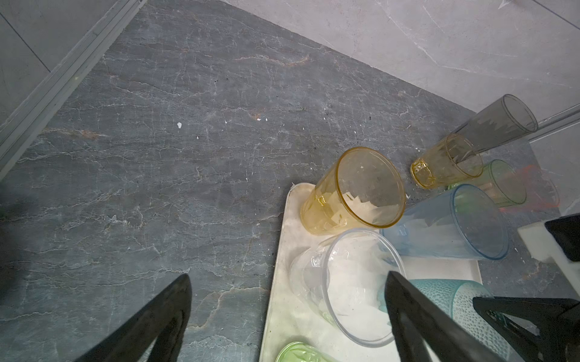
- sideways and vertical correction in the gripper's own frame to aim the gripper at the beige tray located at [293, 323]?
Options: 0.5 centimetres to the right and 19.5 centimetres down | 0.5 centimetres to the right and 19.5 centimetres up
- 0.5 centimetres to the right and 19.5 centimetres down
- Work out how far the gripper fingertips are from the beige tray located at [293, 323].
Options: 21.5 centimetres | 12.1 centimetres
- 21.5 centimetres
